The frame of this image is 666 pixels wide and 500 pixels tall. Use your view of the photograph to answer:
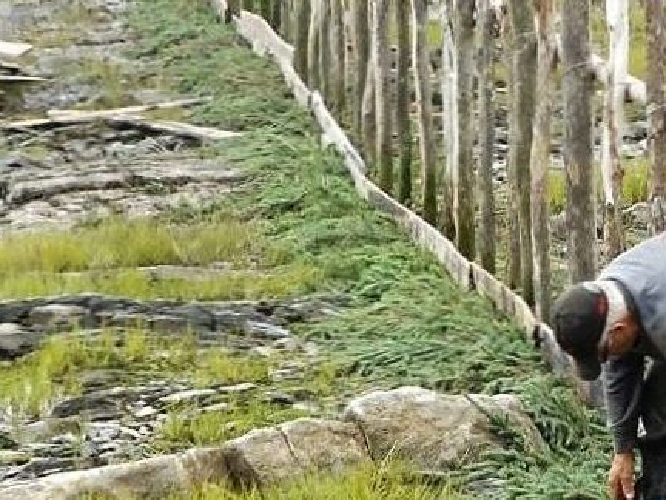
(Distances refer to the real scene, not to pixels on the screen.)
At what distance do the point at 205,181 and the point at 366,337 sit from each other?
693 cm

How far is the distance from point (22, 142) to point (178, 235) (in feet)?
21.7

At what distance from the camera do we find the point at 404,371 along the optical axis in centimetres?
1213

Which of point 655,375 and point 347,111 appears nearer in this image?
point 655,375

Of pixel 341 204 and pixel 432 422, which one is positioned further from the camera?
pixel 341 204

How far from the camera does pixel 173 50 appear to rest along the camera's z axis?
2997cm

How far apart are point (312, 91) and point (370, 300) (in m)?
8.55

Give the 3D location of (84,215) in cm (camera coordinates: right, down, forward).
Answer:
(-137, -19, 1887)

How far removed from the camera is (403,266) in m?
14.9

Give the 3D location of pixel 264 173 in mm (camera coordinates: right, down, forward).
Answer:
(-398, -443, 19882)

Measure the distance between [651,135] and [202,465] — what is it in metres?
1.64

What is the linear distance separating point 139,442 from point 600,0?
877 inches

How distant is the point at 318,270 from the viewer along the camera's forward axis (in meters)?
15.3

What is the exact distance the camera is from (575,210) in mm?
11425

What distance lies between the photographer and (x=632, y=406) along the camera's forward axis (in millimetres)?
8757

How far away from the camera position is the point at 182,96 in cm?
2598

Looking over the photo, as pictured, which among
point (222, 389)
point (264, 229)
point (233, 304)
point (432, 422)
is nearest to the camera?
point (432, 422)

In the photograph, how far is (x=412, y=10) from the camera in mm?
16848

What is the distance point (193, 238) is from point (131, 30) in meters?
16.4

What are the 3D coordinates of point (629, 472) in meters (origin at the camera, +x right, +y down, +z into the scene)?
(0.77, 0.57, 8.82)

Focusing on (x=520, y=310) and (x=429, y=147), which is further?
(x=429, y=147)

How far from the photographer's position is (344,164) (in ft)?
64.1

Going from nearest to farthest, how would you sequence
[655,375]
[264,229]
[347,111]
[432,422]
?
1. [655,375]
2. [432,422]
3. [264,229]
4. [347,111]
